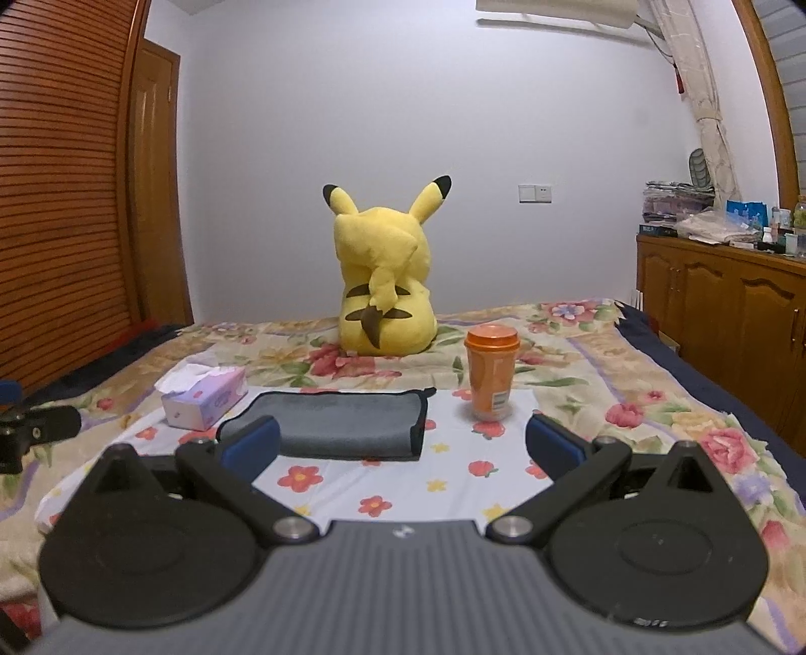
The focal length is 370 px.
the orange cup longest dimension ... 14.4 centimeters
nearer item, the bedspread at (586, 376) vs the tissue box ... the tissue box
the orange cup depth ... 50.9 centimeters
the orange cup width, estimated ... 6.5 centimeters
